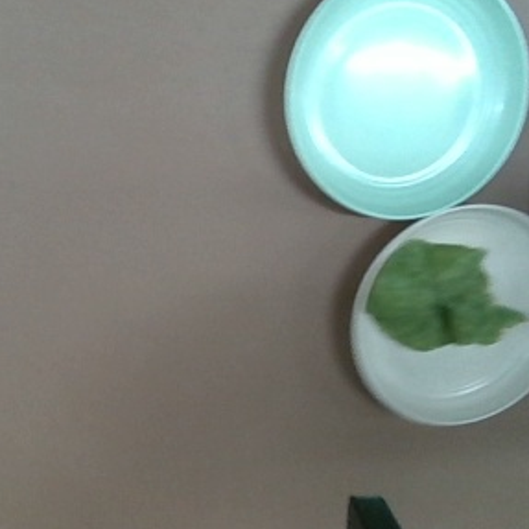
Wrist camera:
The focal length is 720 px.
Is the right half of the image free of the crinkled green lettuce? Answer: No
Which thirds line would the crinkled green lettuce have to cross the centre of the frame to reach: left or right? Answer: Left
